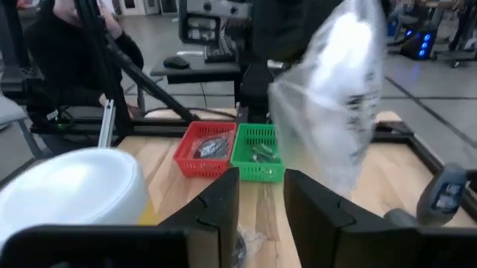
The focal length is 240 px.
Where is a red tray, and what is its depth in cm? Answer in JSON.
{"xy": [196, 167], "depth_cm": 48.9}
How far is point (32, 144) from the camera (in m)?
1.409
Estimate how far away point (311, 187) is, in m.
0.083
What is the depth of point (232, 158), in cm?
47.1
